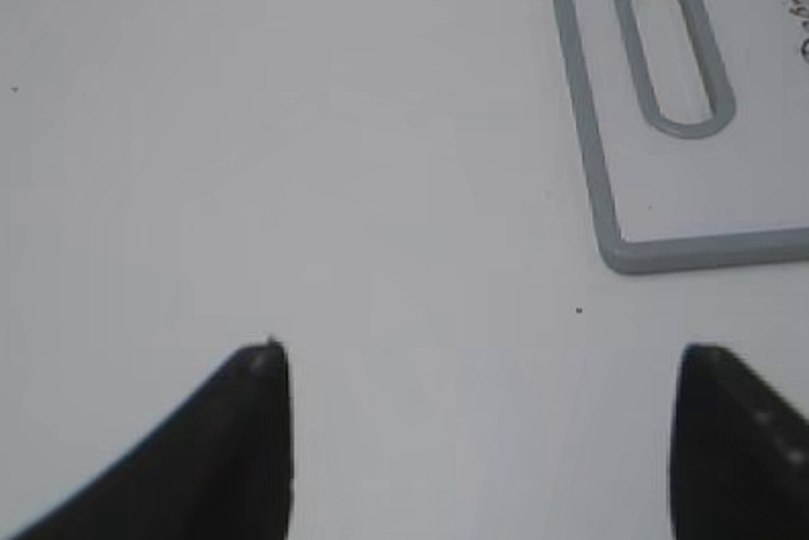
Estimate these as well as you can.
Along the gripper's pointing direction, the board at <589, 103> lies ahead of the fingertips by 318 mm.
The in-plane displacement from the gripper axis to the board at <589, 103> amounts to 52 mm to the right and 60 mm down.
